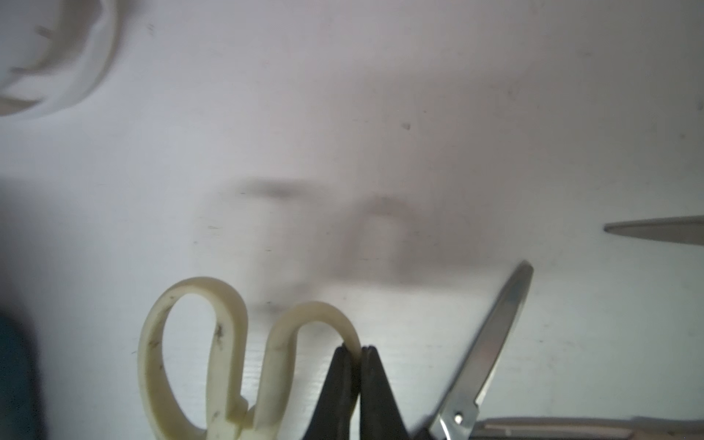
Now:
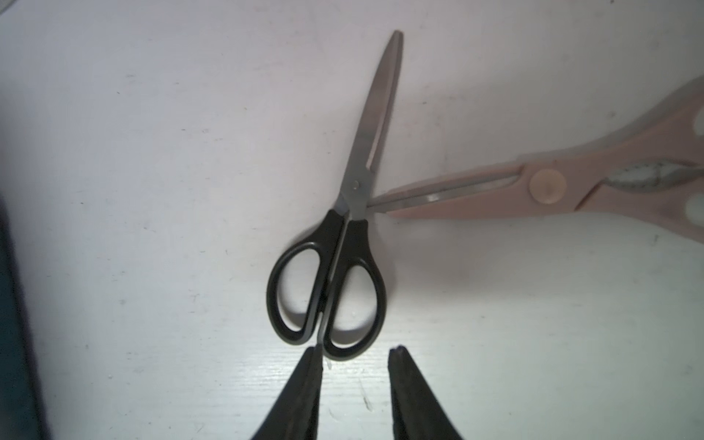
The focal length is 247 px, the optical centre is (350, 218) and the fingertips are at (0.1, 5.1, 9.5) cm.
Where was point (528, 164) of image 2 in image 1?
[639, 431]
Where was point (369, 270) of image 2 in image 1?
out of view
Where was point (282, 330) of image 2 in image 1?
out of view
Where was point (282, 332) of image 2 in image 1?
out of view
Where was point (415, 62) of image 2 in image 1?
[539, 297]
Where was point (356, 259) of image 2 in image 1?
out of view
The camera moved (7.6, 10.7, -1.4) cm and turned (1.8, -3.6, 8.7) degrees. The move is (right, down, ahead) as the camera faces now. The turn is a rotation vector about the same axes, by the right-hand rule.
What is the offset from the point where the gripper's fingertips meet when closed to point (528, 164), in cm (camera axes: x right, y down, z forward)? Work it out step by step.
In image 1: (639, 431)
Lens distortion: small
With the camera's turn undone = (639, 431) rotated by (-1.8, 3.6, -8.7) degrees = (722, 411)
Disparity in y = 411 - 164 = 247 px
Pixels from centre = 411 - 218 = 193 px
Depth = (focal length * move down - pixels from centre * move ahead) / disparity = (247 * 10.7 - 193 * (-1.4)) / 247 = (2642.9 - (-270.2)) / 247 = 2913.1 / 247 = 11.8 cm
Right of the camera ≈ 8.5 cm
Down from the camera ≈ -2.4 cm
From the fingertips = (right, down, depth) - fingertips = (8.5, -2.4, 11.8) - (0.1, 5.1, 9.5) = (8.4, -7.5, 2.3) cm
Would the fingertips close on that exact spot? no
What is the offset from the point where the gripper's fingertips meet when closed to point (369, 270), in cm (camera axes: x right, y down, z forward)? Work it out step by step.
In image 1: out of view, so can't triangulate
Depth by eye ≈ 13.2 cm
Right of the camera ≈ 1.0 cm
Down from the camera ≈ 2.6 cm
From the fingertips = (right, down, depth) - fingertips = (1.0, 2.6, 13.2) - (0.1, 5.1, 9.5) = (0.9, -2.5, 3.7) cm
Would the fingertips close on that exact spot? no
